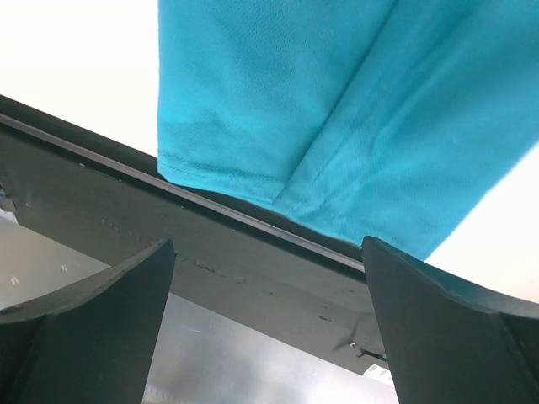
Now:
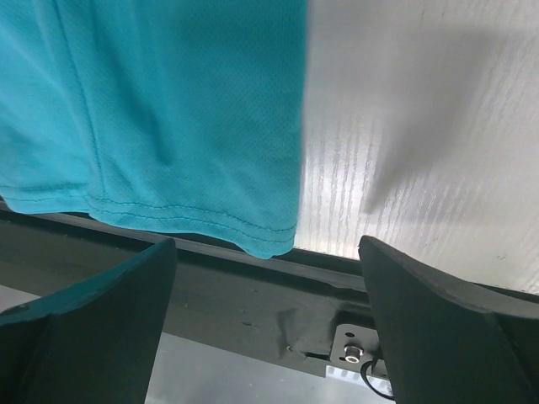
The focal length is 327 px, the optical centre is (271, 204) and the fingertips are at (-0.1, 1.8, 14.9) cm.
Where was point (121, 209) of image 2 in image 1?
[309, 208]
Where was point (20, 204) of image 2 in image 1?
[180, 174]
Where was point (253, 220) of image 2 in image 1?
[407, 242]
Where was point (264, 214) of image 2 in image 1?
[418, 240]
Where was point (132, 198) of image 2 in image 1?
[321, 202]
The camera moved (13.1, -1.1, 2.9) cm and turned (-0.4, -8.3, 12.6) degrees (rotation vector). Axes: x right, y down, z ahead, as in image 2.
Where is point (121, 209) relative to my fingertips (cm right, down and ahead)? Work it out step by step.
In image 1: (309, 208)
Lens distortion: small
With the camera's turn undone = (309, 208) rotated by (0.4, 8.3, -12.6) degrees = (357, 192)
Shift in x = 357 − 121 = 236 px
Pixels from centre = 357 − 271 = 86 px
Depth = (focal length × move right − pixels from centre × move ahead) ÷ shift = (327 × 13.1 − 86 × 2.9) ÷ 236 = (4283.7 − 249.4) ÷ 236 = 4034.3 ÷ 236 = 17.1 cm
Right of the camera = (x − centre x) × depth ÷ focal length = (121 − 271) × 17.1 ÷ 327 = -7.8 cm
Down from the camera = (y − centre y) × depth ÷ focal length = (209 − 204) × 17.1 ÷ 327 = 0.3 cm
Offset = (right, down, depth) − fingertips = (-7.8, 0.3, 17.1) − (-0.1, 1.8, 14.9) = (-7.7, -1.5, 2.2) cm
Between the fingers? no
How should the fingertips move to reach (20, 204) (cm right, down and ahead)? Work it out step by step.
In image 1: (180, 174)
Lens distortion: small
With the camera's turn undone = (180, 174) rotated by (0.4, 8.3, -12.6) degrees = (225, 188)
Shift in x = 225 − 20 = 205 px
Pixels from centre = 225 − 271 = -46 px
Depth = (focal length × move right − pixels from centre × move ahead) ÷ shift = (327 × 13.1 − (-46) × 2.9) ÷ 205 = (4283.7 − (-133.4)) ÷ 205 = 4417.1 ÷ 205 = 21.5 cm
Right of the camera ≈ -16.8 cm
Down from the camera ≈ 0.0 cm
Offset = (right, down, depth) − fingertips = (-16.8, 0.0, 21.5) − (-0.1, 1.8, 14.9) = (-16.7, -1.8, 6.6) cm
Between the fingers? no
